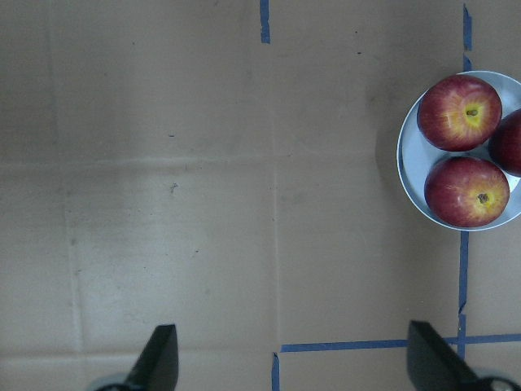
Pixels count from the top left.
the apple near (460, 109) L/R ... Right
EE vertical move in image to aim at the apple near (460, 109) ... Up
depth at the apple near (460, 109) ... 366 mm
